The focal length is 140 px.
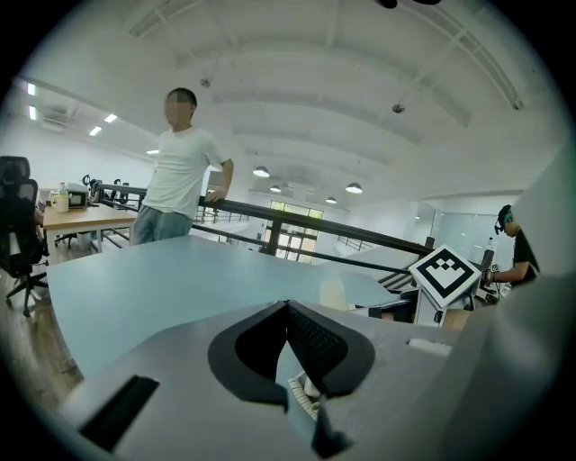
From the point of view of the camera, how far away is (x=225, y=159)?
87.3 cm

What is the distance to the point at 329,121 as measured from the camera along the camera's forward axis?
2808 mm

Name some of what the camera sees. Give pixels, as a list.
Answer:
- coiled cord (301, 396)

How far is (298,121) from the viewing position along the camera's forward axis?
10.081 ft

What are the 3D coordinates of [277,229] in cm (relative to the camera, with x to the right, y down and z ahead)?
(-6.7, -1.0, 87.1)

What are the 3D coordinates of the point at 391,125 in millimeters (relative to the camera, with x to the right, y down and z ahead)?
(2389, -2442, 2227)

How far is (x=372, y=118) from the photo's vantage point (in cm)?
227.7

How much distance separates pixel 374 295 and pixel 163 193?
52.79 inches

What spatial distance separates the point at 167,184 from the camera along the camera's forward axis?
69.3 cm

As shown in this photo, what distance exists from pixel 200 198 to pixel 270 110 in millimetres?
3503

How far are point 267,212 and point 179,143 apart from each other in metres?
0.752

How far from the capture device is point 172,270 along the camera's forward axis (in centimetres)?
37.4

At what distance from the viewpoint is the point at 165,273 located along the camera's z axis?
34.4 centimetres

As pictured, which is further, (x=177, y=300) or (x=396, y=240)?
(x=396, y=240)

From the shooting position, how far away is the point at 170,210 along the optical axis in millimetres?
723

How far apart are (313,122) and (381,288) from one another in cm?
395.1
